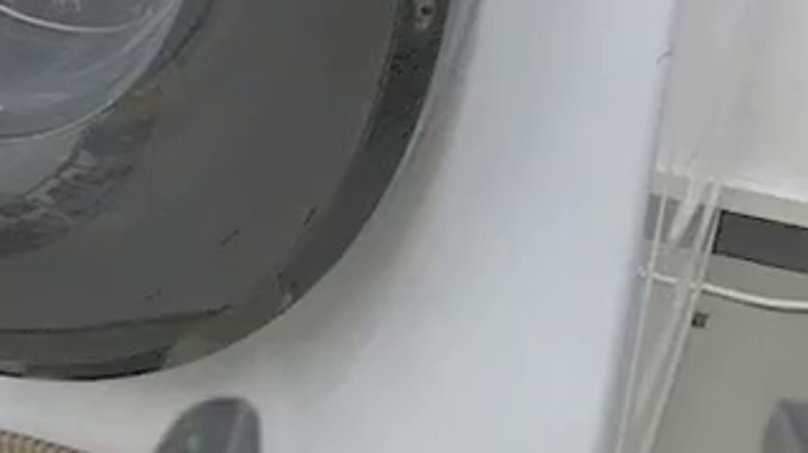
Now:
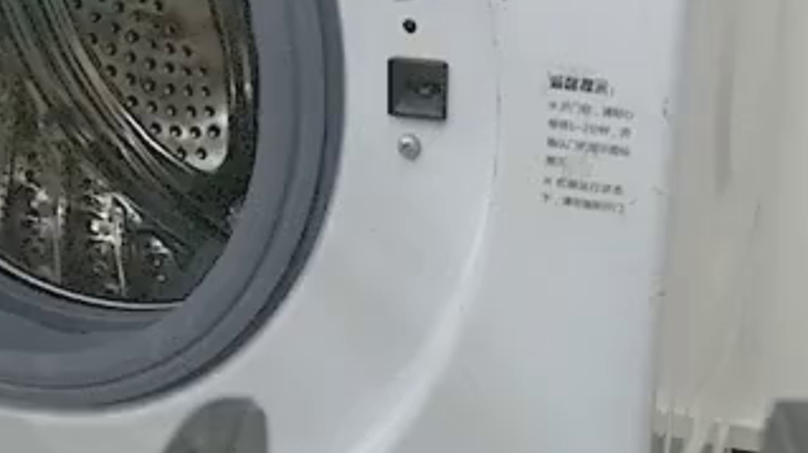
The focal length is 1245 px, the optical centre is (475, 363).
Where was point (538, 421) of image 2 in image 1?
[530, 183]
